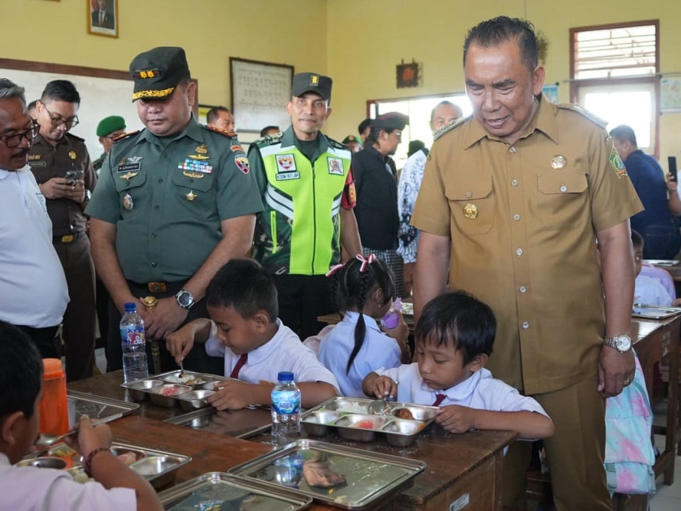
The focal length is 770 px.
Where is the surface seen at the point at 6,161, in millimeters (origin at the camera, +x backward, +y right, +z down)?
(-2407, -1042, -294)

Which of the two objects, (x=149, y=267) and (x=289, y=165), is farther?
(x=289, y=165)

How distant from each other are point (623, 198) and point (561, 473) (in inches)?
29.8

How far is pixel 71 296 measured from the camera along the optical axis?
4.24 metres

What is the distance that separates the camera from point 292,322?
3.57m

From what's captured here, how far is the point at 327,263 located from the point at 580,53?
204 inches

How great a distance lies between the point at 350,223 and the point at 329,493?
2573 mm

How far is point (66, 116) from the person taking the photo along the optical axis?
13.6ft

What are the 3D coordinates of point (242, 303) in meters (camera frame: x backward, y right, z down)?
(-2.21, -0.28, 0.14)

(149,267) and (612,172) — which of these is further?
(149,267)

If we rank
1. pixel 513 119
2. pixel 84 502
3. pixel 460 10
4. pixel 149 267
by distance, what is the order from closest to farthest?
1. pixel 84 502
2. pixel 513 119
3. pixel 149 267
4. pixel 460 10

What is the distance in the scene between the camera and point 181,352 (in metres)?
2.29

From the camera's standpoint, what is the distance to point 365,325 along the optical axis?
8.54 ft

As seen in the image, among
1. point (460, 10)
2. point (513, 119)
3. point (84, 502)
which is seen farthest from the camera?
point (460, 10)

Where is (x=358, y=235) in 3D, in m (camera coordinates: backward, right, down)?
(-3.87, 0.09, -0.10)

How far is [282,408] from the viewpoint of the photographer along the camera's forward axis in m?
1.72

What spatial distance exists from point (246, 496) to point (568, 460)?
1098mm

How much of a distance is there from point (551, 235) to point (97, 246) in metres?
1.52

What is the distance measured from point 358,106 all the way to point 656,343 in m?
6.33

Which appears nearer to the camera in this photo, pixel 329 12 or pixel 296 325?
pixel 296 325

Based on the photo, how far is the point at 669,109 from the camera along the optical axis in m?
7.30

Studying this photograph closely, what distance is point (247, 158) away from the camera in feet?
9.11

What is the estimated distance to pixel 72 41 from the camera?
6.27m
